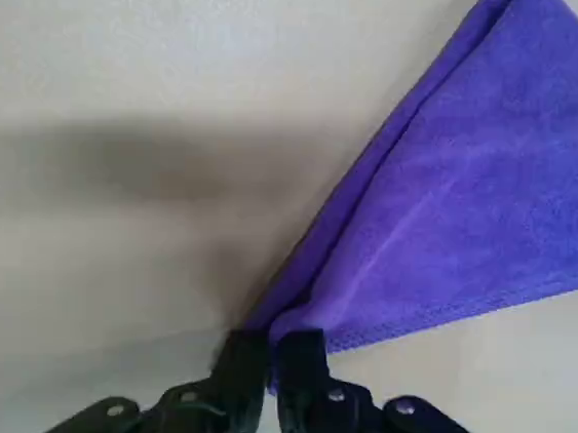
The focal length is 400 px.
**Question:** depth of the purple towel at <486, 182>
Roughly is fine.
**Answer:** 6in

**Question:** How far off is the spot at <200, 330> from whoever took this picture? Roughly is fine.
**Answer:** 7in

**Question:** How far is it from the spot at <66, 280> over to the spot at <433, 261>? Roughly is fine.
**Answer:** 6in

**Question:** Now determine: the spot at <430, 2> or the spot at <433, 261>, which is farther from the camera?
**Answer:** the spot at <433, 261>

